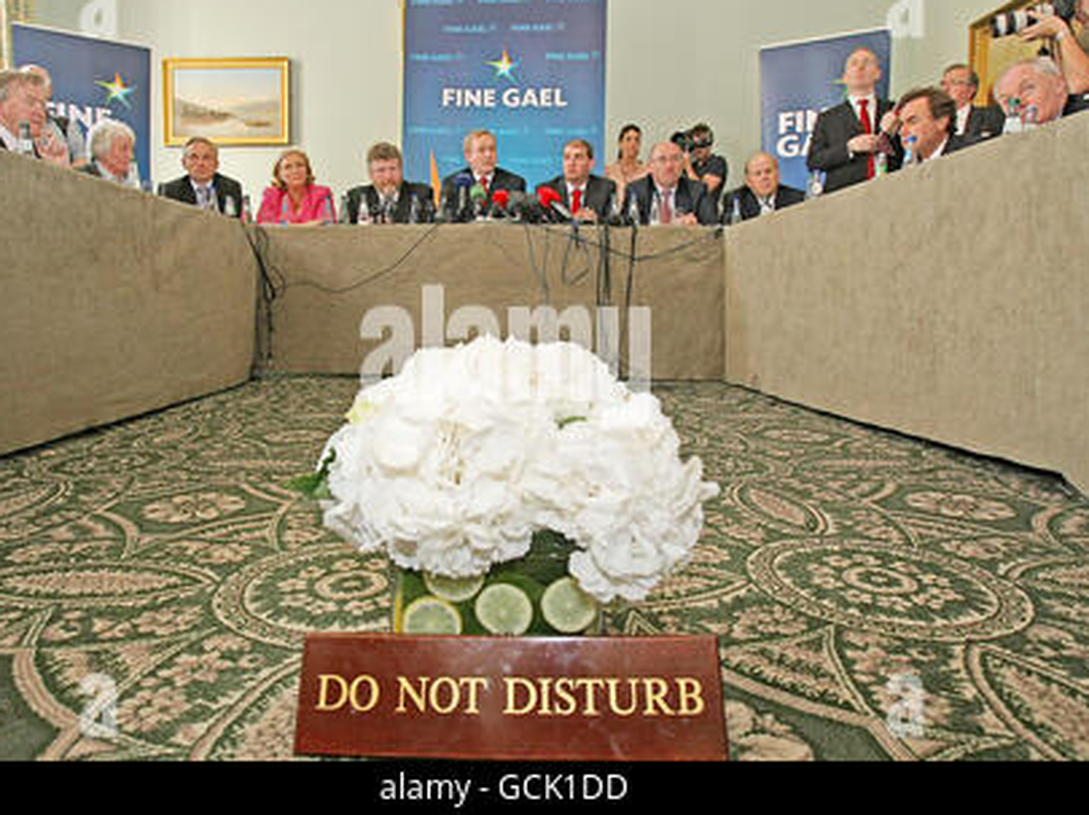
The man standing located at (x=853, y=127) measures 0.4 m across.
